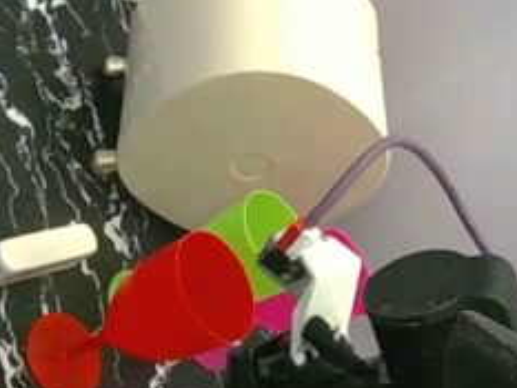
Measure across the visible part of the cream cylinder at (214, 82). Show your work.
True span: about 22.7 cm
Edge pixels: (124, 91), (380, 67)
Span in pixels = sqrt((380 - 124)^2 + (91 - 67)^2) = 257 px
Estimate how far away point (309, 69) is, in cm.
69.0
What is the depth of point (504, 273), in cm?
39.5
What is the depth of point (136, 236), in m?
0.826
